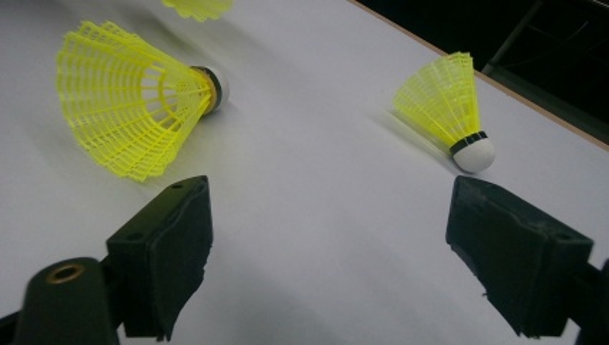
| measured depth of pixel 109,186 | 14.0 cm. |
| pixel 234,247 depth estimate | 13.7 cm. |
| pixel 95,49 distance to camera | 13.4 cm. |
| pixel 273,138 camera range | 19.5 cm. |
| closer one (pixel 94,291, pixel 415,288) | Pixel 94,291. |
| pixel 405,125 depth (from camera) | 25.2 cm. |
